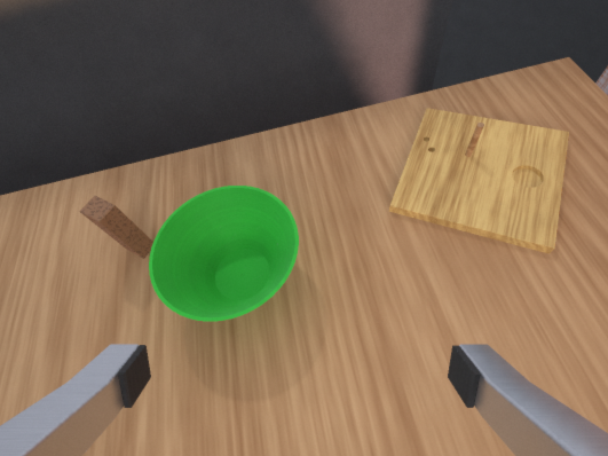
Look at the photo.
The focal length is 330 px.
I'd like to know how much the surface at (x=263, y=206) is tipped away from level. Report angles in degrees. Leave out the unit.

60

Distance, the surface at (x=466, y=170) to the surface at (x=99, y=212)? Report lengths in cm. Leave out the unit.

34.7

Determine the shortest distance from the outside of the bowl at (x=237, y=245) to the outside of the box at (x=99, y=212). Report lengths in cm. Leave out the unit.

4.3

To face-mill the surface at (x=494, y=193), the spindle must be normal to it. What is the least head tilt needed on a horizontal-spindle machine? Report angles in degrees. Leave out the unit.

90

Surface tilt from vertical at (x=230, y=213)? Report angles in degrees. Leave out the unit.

31

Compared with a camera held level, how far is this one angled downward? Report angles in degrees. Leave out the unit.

57

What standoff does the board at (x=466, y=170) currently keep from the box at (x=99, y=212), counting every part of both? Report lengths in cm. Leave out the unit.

24.5

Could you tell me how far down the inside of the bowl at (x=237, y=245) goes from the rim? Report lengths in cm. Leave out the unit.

5.5

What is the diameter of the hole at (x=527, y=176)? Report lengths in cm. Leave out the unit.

2.7

